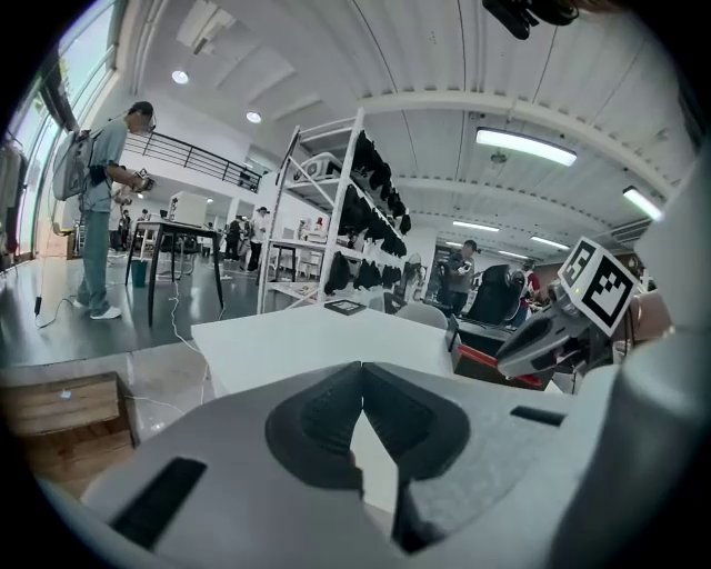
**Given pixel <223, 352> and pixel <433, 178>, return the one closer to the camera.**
Pixel <223, 352>

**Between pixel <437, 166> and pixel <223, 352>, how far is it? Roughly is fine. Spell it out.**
Three hundred forty-three centimetres

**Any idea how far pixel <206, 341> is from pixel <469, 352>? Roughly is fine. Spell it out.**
Forty-four centimetres

